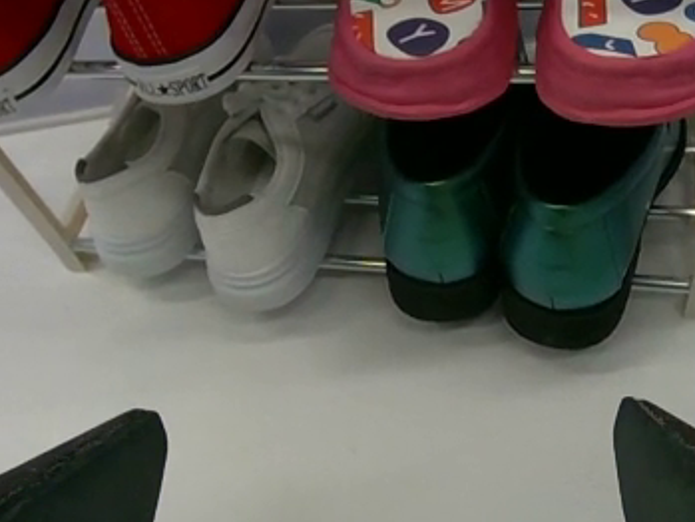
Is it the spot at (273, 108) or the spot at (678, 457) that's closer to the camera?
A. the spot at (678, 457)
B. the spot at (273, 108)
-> A
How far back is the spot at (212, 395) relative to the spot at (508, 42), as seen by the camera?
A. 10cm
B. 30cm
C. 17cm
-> C
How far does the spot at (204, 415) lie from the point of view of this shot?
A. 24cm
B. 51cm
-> B
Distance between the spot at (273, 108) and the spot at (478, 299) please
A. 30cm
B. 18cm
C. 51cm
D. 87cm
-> B
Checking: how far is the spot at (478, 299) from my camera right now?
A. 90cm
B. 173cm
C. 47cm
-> C
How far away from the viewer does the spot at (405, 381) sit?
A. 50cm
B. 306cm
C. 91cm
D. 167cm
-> A
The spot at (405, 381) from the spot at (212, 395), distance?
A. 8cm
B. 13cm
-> B
